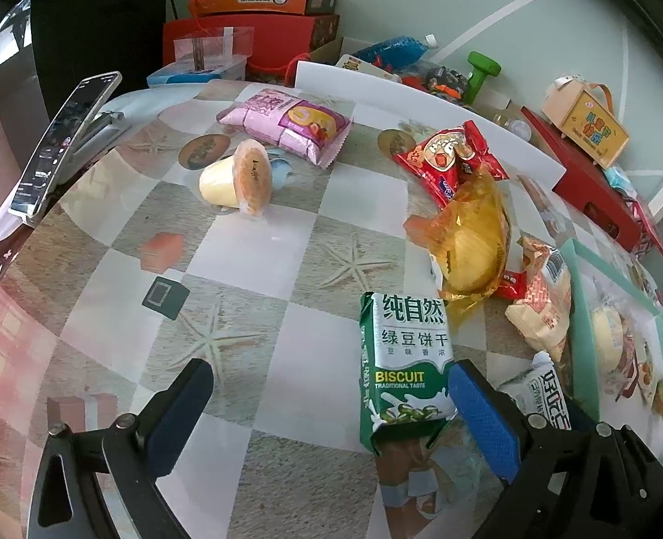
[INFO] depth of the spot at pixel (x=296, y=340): 132 millimeters
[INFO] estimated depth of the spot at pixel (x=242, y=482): 91 millimeters
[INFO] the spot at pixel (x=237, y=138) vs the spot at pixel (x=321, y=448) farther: the spot at pixel (x=237, y=138)
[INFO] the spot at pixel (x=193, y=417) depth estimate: 84 millimeters
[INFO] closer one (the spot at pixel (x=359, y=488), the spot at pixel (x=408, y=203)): the spot at pixel (x=359, y=488)
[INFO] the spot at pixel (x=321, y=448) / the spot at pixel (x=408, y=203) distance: 173 millimeters
